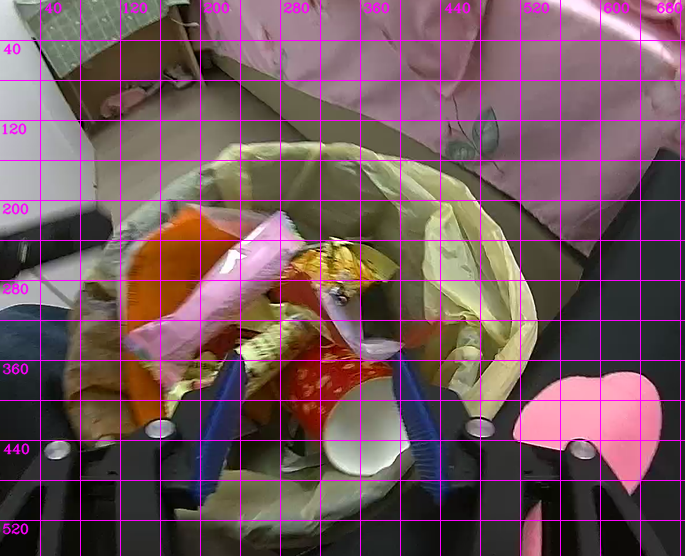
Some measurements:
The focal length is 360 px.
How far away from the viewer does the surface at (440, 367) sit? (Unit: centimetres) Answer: about 15 centimeters
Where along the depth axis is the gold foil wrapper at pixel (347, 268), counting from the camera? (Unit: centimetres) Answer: about 20 centimeters
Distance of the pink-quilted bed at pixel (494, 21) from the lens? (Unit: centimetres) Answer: about 28 centimeters
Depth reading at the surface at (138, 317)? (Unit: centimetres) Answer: about 17 centimeters
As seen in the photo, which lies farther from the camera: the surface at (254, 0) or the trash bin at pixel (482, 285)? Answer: the surface at (254, 0)
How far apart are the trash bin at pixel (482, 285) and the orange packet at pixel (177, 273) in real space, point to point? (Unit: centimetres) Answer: about 15 centimeters
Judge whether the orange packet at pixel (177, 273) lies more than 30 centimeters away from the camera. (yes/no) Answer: no
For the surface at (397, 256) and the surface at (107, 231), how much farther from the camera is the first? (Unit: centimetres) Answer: about 4 centimeters
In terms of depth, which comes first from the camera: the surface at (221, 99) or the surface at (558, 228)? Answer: the surface at (558, 228)
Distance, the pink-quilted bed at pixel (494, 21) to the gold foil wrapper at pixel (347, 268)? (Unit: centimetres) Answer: about 31 centimeters
